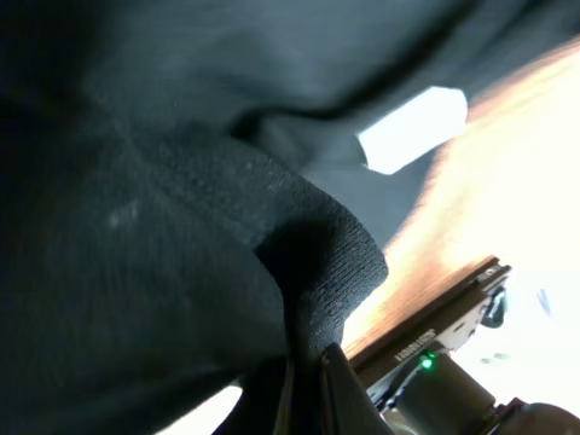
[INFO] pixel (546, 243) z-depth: 18.7 inches
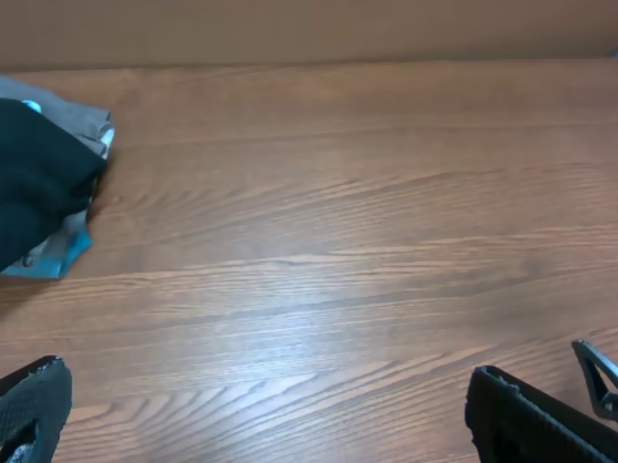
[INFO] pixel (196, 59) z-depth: 27.9 inches
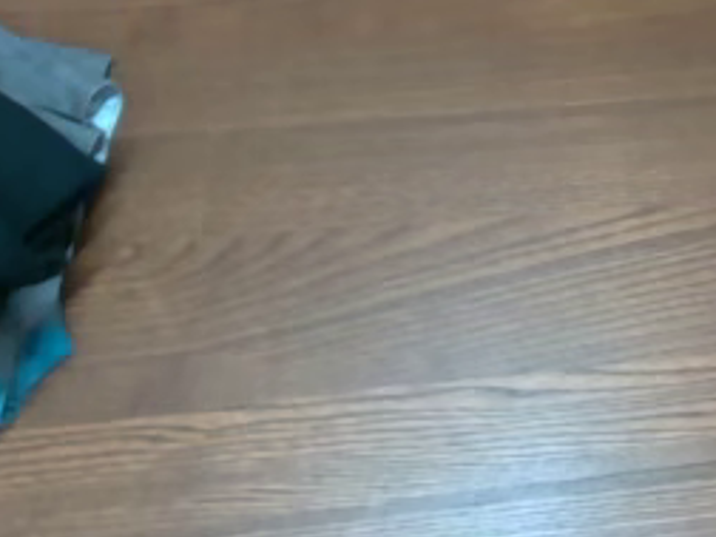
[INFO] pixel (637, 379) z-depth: 23.3 inches
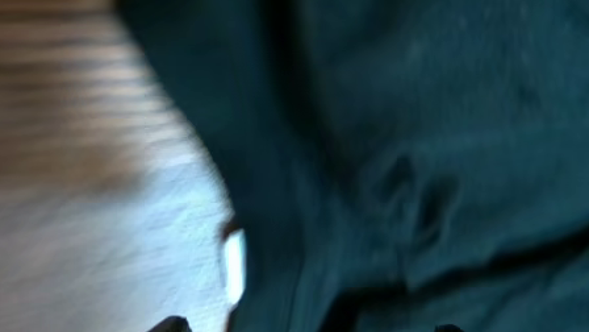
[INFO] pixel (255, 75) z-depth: 4.2 inches
